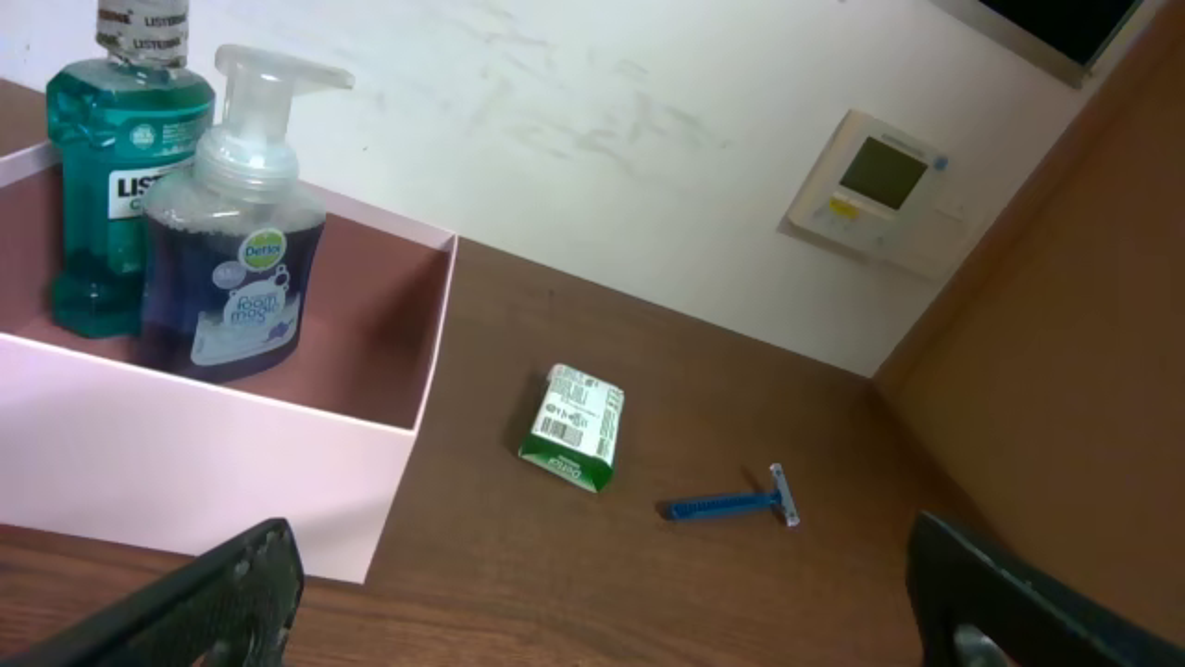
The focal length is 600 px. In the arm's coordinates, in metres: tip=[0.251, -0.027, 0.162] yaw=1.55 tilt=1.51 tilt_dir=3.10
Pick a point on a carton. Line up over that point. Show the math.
Carton: pixel (578, 430)
Where the gripper would land: below the picture
Gap right in the picture ≈ 0.053 m
Gap up in the picture ≈ 0.232 m
Picture right, in the arm's axes = (cos(yaw), sin(yaw)) = (cos(1.55), sin(1.55)) = (0.021, 1.000)
Picture up, in the arm's axes = (-sin(yaw), cos(yaw)) = (-1.000, 0.021)
Move = gap right · picture right + gap up · picture up = 0.053 · (0.021, 1.000) + 0.232 · (-1.000, 0.021) = (-0.231, 0.058) m
Target = tip + move = (0.251, -0.027) + (-0.231, 0.058) = (0.020, 0.031) m
Distance to move = √((-0.231)² + 0.058²) = 0.238 m
Lined up before the move (within 0.02 m)? 0.238 ≥ 0.02, so no
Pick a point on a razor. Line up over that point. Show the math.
Razor: pixel (735, 501)
Where the gripper would land: below the picture
Gap right in the picture ≈ 0.179 m
Gap up in the picture ≈ 0.244 m
Picture right, in the arm's axes = (cos(yaw), sin(yaw)) = (cos(1.55), sin(1.55)) = (0.021, 1.000)
Picture up, in the arm's axes = (-sin(yaw), cos(yaw)) = (-1.000, 0.021)
Move = gap right · picture right + gap up · picture up = 0.179 · (0.021, 1.000) + 0.244 · (-1.000, 0.021) = (-0.240, 0.184) m
Target = tip + move = (0.251, -0.027) + (-0.240, 0.184) = (0.011, 0.157) m
Distance to move = √((-0.240)² + 0.184²) = 0.302 m
Lined up before the move (within 0.02 m)? 0.302 ≥ 0.02, so no
